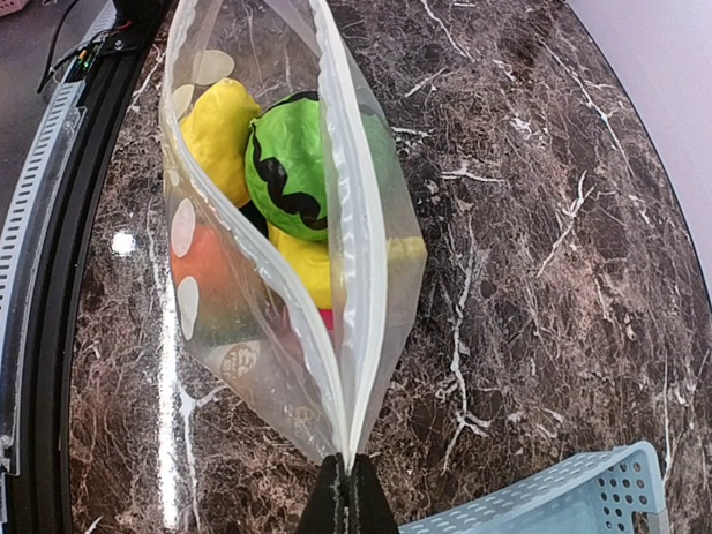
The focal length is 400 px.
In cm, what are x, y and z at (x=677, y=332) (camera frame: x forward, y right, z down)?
(34.3, 36.7, 7.3)

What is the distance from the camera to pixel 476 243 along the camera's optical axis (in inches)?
13.91

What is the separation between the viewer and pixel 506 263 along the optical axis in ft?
1.146

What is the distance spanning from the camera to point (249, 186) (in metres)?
0.184

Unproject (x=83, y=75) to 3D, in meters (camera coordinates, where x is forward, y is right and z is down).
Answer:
(0.395, -0.359, -0.256)

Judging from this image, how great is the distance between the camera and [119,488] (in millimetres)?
243

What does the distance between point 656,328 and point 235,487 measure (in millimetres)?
438

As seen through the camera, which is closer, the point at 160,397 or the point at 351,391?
the point at 351,391

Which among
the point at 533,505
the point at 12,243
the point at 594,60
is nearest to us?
the point at 533,505

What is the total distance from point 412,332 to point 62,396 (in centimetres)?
30.8

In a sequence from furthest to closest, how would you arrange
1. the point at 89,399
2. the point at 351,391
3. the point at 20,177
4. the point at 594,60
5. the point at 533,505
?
1. the point at 594,60
2. the point at 20,177
3. the point at 89,399
4. the point at 533,505
5. the point at 351,391

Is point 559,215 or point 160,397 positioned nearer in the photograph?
point 160,397

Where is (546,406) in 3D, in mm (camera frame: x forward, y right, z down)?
(303, 166, 121)

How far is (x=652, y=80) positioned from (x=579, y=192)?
0.992ft

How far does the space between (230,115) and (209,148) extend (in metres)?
0.020

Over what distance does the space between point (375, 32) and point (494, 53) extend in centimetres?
16.7

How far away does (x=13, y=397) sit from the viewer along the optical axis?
250 mm

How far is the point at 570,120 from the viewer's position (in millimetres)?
438

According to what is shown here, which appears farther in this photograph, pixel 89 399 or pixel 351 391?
pixel 89 399

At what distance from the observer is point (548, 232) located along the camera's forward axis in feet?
1.207

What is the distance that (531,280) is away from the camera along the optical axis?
34.6cm

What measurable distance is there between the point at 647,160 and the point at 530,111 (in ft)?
0.644

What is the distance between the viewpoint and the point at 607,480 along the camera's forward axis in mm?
250
